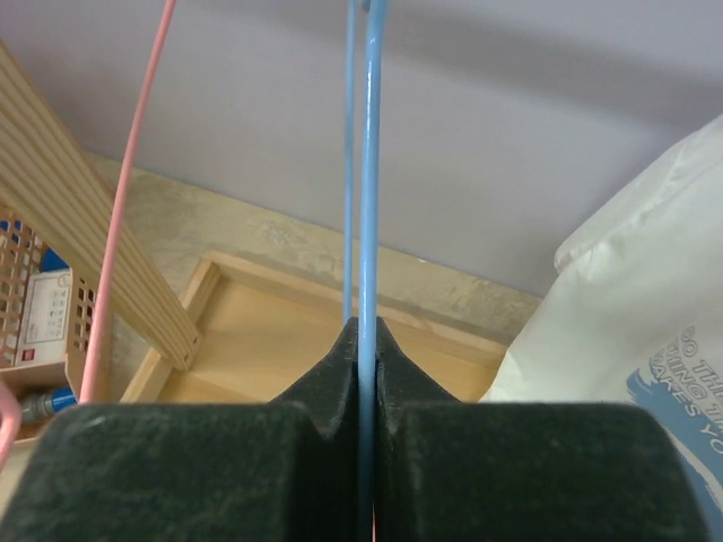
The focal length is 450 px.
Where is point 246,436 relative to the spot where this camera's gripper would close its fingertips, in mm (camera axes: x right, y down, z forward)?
(-8, -4, -117)

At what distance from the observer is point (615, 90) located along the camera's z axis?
32.7 cm

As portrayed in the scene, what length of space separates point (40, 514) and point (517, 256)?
1.811 feet

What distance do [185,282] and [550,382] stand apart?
0.453m

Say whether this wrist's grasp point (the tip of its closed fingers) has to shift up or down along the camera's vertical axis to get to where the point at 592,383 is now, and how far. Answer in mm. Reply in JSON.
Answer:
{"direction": "down", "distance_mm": 87}

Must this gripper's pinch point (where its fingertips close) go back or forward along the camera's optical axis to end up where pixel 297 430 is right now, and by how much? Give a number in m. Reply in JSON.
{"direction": "back", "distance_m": 0.115}

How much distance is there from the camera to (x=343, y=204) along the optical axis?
0.559m

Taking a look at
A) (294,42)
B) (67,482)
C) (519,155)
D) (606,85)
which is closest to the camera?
(67,482)

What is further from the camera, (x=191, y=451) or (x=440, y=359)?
(x=440, y=359)

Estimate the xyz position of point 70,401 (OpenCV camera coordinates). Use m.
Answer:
(-0.322, 0.135, 0.473)

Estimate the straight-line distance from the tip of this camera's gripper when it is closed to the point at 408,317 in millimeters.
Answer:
373

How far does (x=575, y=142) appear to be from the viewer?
1.234 ft

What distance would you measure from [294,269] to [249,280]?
0.221 feet

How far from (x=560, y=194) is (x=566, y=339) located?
141 mm

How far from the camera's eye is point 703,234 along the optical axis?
0.998 feet

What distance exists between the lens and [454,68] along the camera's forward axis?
35.5 centimetres

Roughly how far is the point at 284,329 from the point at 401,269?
0.574 ft

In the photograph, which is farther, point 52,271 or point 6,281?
point 52,271

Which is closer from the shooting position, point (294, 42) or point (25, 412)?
point (294, 42)

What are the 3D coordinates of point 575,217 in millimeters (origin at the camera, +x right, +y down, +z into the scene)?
(211, -61, 451)

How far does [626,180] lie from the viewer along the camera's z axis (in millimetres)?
391

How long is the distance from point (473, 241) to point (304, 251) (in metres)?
0.224

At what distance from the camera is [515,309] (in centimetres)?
58.8

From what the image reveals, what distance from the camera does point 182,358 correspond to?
49.0 centimetres

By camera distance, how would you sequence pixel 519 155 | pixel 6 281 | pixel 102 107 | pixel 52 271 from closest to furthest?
pixel 519 155, pixel 6 281, pixel 52 271, pixel 102 107

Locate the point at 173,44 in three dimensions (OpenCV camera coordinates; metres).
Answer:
(-0.191, -0.226, 0.428)

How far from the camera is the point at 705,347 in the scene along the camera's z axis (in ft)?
1.008
